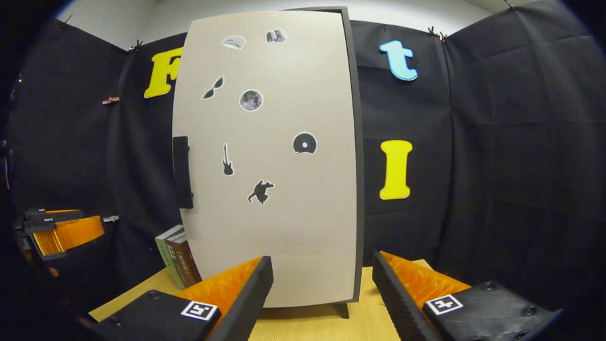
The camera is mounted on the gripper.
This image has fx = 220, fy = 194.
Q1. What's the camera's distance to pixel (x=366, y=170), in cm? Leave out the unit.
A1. 99.3

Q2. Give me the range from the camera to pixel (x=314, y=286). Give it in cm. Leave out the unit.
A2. 43.6

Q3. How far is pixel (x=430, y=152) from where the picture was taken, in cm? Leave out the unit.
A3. 102.1

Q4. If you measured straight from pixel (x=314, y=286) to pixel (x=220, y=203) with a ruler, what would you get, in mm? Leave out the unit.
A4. 305

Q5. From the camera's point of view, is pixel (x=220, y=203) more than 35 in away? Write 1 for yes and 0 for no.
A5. 0

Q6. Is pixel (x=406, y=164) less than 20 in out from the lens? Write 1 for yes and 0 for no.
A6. 0

